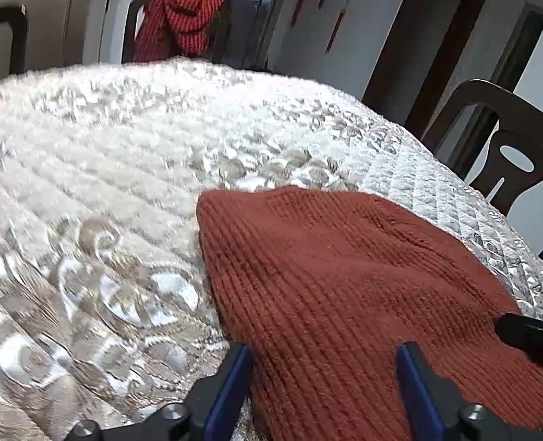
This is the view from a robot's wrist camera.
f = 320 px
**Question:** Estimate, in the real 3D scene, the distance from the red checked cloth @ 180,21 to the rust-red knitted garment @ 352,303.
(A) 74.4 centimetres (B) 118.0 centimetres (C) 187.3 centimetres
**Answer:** B

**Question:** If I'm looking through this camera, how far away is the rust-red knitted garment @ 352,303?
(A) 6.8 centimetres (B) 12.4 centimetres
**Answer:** B

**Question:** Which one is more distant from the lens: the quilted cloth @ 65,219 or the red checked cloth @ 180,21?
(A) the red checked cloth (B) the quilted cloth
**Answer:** A

